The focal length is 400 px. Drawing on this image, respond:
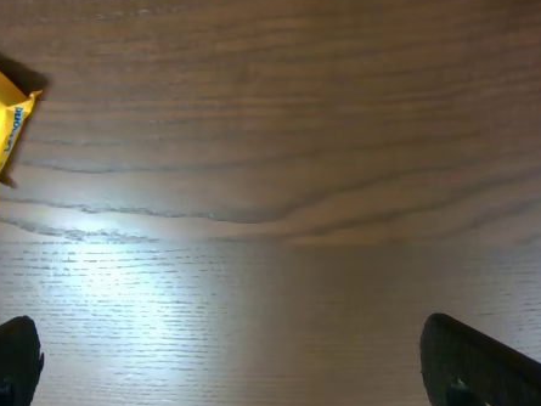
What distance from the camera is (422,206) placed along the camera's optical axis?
9.81 inches

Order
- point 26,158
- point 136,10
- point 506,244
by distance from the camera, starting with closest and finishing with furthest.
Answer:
point 136,10 < point 26,158 < point 506,244

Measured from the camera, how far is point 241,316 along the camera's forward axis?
0.268 metres

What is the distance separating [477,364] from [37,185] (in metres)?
0.237

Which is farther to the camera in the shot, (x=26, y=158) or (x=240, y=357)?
(x=240, y=357)

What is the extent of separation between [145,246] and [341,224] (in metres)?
0.124

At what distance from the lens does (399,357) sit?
28.9 cm

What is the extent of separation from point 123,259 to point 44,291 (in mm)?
63

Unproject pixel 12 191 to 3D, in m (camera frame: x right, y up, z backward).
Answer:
(-0.159, 0.007, -0.226)

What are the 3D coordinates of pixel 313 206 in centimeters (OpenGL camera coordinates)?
(2.5, -0.2, -24.4)

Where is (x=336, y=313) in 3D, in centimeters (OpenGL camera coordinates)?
(4.3, -7.4, -27.3)

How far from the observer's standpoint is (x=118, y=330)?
0.266m

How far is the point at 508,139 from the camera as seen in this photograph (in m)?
0.239

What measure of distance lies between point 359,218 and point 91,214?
6.51 inches

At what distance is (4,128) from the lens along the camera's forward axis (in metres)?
0.192

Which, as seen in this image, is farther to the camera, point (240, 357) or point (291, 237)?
point (240, 357)

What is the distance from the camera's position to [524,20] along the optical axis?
0.217 meters

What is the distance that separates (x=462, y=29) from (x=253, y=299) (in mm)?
196

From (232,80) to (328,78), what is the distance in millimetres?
52

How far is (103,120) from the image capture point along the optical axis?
0.709 feet

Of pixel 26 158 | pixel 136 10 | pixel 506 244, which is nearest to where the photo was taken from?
pixel 136 10

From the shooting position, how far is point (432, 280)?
268 millimetres

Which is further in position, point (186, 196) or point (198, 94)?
point (186, 196)
